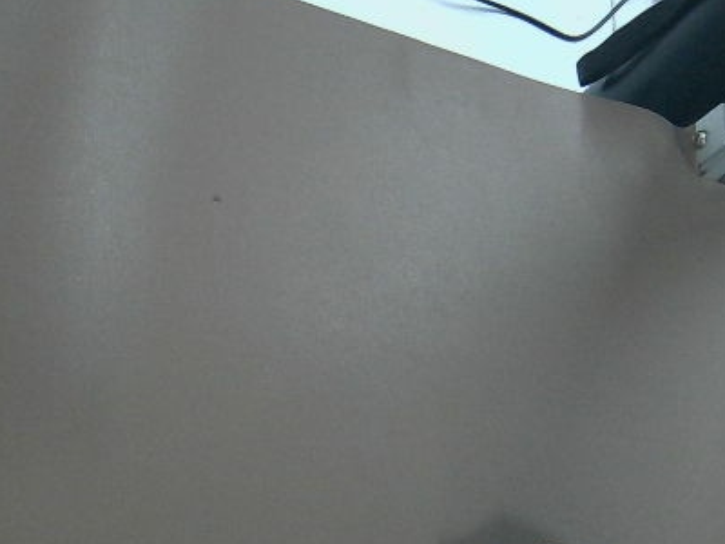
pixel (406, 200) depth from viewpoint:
15.2 inches.
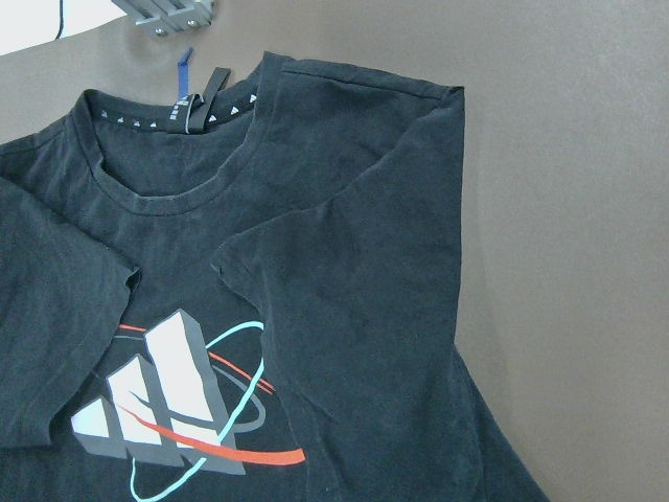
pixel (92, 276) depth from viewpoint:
16.1 inches.
